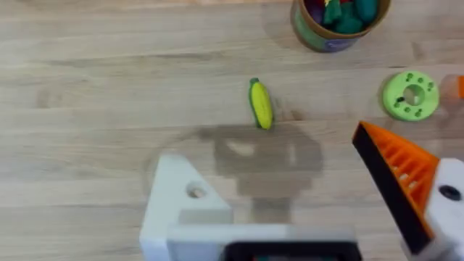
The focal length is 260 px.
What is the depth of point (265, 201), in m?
0.477
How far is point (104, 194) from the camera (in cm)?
49.4
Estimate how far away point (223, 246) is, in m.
0.104
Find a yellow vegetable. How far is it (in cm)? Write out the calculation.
Position in the image: (262, 104)
Edges: (254, 78), (267, 129)
Size in pixels = sqrt((267 - 254)^2 + (129 - 78)^2) = 53 px
Real size: about 9.6 cm
Depth = focal length * real size / size in pixels = 260 * 9.6 / 53 = 47.1 cm
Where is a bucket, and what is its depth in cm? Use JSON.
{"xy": [337, 21], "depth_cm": 45.3}
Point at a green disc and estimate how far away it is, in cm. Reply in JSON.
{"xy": [410, 94], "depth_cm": 49.5}
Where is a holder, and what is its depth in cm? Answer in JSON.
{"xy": [319, 35], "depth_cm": 45.2}
